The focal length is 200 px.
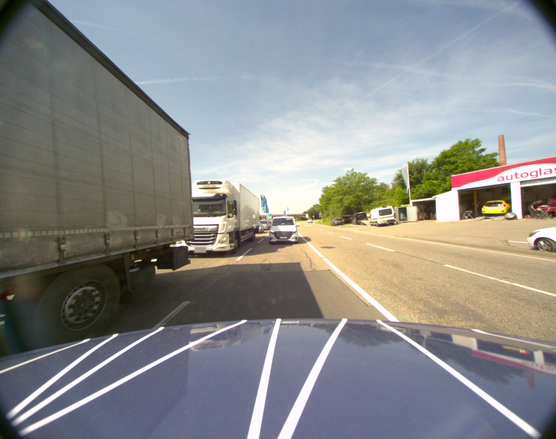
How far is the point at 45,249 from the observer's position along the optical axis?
2.05m

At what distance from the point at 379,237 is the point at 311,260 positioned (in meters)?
12.1

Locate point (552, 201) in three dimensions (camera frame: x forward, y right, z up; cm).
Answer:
(2029, 2837, 213)

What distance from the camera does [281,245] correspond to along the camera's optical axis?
13.7 m

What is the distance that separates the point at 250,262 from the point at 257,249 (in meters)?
3.34

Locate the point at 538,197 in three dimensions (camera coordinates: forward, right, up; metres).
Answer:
(21.04, 27.94, 2.56)

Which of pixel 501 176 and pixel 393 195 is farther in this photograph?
pixel 393 195

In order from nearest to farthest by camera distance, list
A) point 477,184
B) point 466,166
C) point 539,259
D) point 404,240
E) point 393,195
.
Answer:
point 539,259 < point 404,240 < point 477,184 < point 466,166 < point 393,195

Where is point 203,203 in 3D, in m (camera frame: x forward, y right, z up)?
(9.94, -3.86, 0.90)

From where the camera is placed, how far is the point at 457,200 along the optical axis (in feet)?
67.5

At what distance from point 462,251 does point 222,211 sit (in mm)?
12021

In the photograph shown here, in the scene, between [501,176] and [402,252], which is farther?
[501,176]

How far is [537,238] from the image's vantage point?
7.55m

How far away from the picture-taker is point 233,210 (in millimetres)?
8564

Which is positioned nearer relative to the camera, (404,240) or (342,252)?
(342,252)

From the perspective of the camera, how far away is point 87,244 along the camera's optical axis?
8.20 ft

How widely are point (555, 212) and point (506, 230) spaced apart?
6.26 metres

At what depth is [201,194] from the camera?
9661mm

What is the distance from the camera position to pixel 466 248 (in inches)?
385

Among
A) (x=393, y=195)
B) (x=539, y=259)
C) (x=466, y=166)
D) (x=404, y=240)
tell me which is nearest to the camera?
(x=539, y=259)

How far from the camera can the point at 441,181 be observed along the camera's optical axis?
102 ft

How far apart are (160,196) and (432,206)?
32239 mm

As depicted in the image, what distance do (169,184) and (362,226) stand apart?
32.6m
